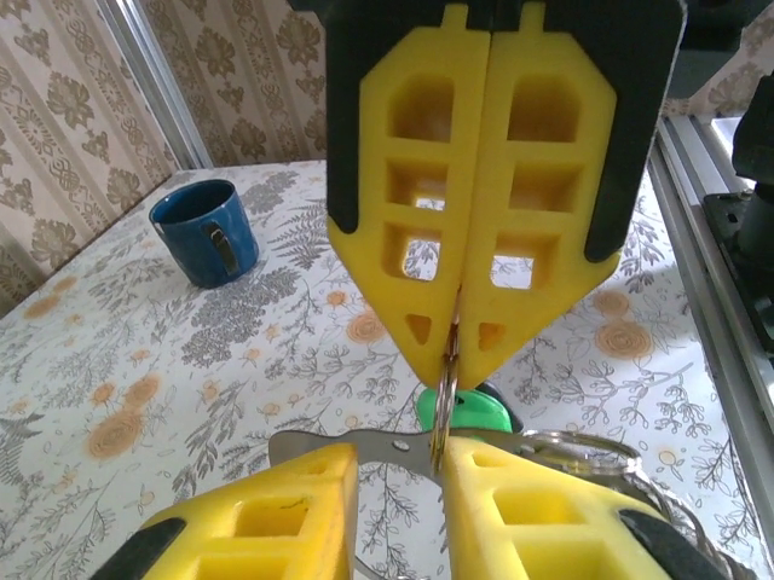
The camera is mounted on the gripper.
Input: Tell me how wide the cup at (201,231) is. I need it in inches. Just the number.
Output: 3
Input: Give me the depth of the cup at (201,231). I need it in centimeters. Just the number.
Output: 45
